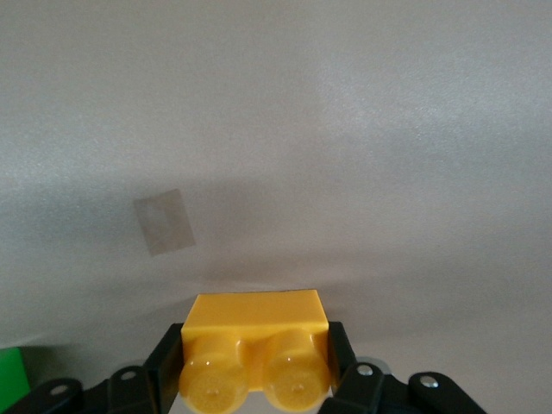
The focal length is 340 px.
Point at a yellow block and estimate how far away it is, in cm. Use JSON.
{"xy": [261, 341], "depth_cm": 13.5}
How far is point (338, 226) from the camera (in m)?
0.169
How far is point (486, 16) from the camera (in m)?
0.160
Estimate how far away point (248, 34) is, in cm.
15.5
